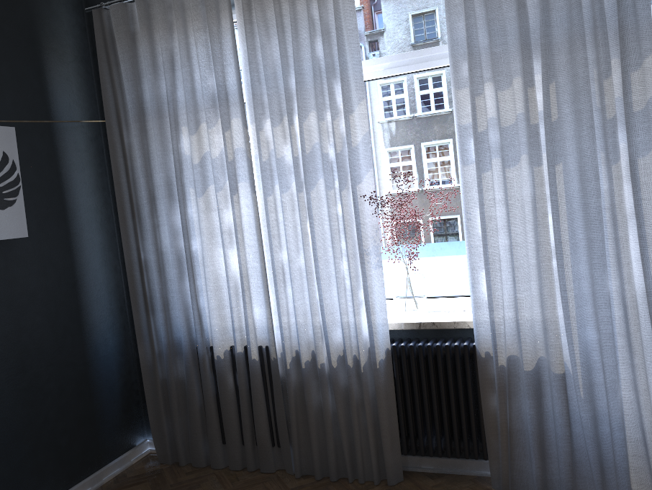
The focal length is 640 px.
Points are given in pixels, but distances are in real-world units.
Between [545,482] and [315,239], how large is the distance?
1622mm

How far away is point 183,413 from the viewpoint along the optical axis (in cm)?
389

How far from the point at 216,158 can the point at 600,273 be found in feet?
6.71

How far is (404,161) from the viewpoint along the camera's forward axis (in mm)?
3545

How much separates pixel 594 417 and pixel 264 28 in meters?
2.48

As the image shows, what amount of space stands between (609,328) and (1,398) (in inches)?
116

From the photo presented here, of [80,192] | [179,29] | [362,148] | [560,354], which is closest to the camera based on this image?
[560,354]

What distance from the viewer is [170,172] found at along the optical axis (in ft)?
12.1

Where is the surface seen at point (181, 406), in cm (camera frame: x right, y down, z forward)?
(-88, 98, 388)

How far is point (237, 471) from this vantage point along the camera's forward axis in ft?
12.3

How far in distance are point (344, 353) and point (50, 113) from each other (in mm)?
2154

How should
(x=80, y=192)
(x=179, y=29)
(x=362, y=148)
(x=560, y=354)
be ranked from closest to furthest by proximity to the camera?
1. (x=560, y=354)
2. (x=362, y=148)
3. (x=179, y=29)
4. (x=80, y=192)

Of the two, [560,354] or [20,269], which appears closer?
[560,354]

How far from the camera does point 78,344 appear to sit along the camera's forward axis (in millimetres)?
3707

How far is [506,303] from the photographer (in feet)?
10.0

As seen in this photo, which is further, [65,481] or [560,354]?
[65,481]

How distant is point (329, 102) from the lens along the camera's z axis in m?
3.20

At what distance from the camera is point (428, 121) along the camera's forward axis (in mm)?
3469

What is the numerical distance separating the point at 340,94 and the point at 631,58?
4.36 feet

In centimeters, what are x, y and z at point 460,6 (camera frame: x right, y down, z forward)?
(62, -110, 296)

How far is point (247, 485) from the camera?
3548 millimetres

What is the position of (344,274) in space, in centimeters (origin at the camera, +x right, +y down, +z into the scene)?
(10, 16, 333)

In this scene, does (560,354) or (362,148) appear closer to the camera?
(560,354)
